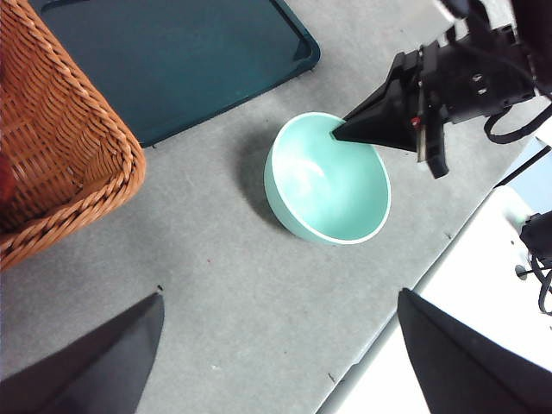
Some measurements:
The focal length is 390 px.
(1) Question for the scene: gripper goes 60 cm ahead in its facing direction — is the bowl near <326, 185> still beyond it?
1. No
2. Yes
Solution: 1. No
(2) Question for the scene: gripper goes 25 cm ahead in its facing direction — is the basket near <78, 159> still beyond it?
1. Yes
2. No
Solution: 2. No
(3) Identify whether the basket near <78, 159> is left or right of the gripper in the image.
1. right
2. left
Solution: 2. left
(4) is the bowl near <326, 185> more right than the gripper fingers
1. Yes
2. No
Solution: 1. Yes
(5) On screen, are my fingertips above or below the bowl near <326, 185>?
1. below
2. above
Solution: 1. below
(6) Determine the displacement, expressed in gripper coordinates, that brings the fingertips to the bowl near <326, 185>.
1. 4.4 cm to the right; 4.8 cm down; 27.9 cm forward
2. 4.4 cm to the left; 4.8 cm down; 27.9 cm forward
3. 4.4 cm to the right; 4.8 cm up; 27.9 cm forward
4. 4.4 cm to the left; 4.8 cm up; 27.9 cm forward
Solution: 1. 4.4 cm to the right; 4.8 cm down; 27.9 cm forward
